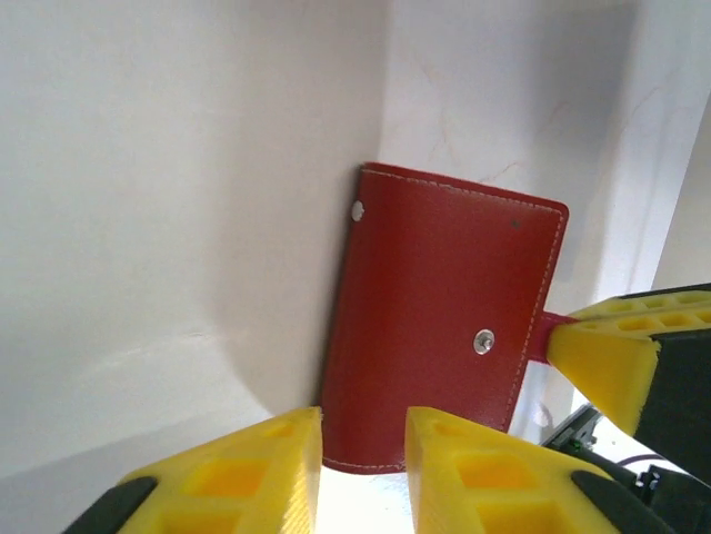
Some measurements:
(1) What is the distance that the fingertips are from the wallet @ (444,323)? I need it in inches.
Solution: 2.5
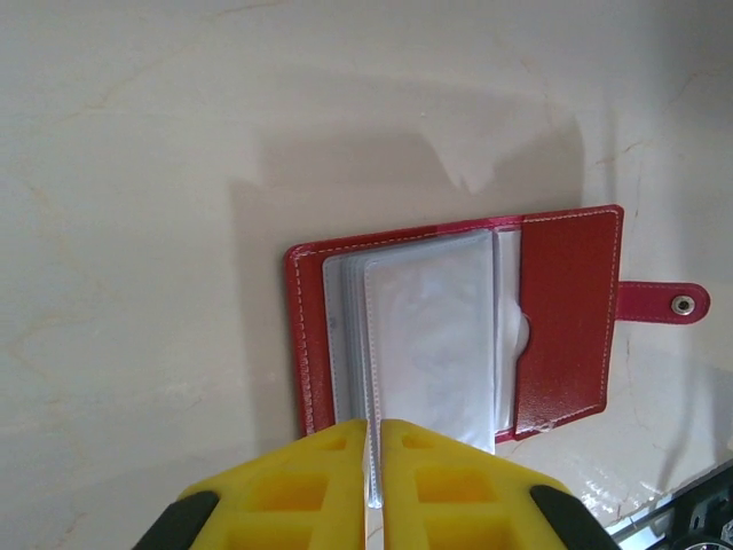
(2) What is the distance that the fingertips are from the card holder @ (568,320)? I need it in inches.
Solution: 5.6
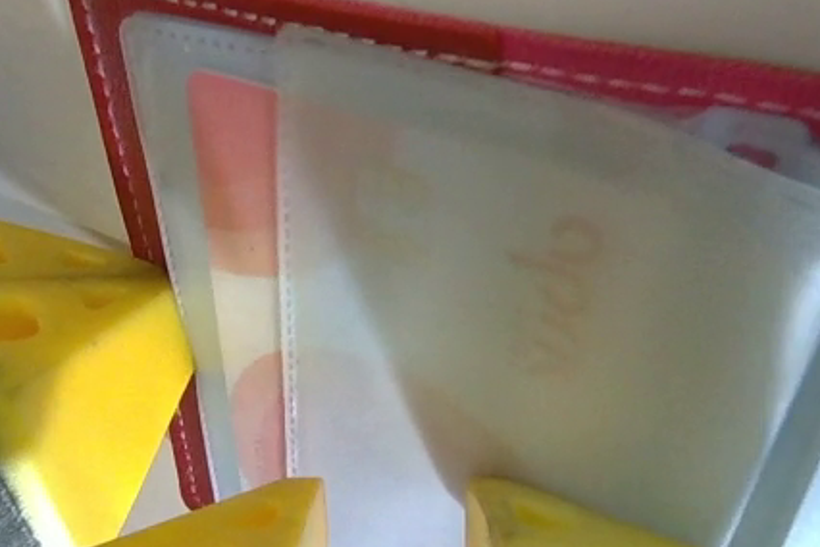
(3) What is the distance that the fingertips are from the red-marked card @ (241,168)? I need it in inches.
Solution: 1.8
